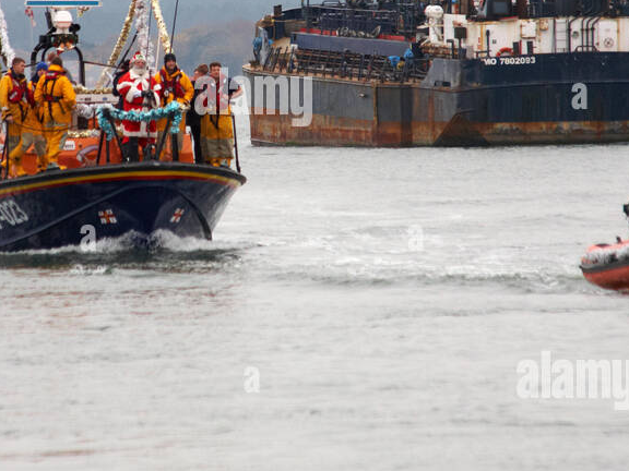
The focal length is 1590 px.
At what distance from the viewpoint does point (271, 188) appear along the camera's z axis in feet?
175

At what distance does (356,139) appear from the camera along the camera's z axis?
77.9 metres

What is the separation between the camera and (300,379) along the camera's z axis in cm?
1751

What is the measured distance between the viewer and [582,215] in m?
39.2

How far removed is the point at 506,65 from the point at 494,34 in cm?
428

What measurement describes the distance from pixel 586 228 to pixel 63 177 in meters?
14.4

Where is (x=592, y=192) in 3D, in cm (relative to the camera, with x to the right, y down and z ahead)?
(811, -127, 4682)

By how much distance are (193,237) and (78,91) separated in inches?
135

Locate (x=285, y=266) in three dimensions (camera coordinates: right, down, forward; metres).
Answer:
(-0.52, 0.56, 28.68)

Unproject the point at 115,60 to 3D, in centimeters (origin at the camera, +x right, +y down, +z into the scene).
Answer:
(-384, -337, 3039)

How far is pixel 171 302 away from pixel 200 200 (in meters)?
4.18

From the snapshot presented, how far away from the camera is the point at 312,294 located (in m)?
24.9

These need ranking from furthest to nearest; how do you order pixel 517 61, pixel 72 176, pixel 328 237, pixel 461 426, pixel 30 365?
pixel 517 61 → pixel 328 237 → pixel 72 176 → pixel 30 365 → pixel 461 426

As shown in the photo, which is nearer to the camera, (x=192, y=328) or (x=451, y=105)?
(x=192, y=328)

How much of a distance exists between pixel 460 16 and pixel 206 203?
51610 millimetres

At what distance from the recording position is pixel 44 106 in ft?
83.5

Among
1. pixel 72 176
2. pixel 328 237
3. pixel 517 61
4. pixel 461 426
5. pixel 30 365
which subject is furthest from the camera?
pixel 517 61

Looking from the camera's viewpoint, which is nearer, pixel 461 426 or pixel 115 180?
pixel 461 426

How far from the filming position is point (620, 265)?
23.6 metres

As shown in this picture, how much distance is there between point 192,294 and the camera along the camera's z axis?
24220mm

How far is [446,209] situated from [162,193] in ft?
57.9

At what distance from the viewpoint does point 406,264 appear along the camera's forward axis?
29.2 meters

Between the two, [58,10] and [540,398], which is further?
[58,10]
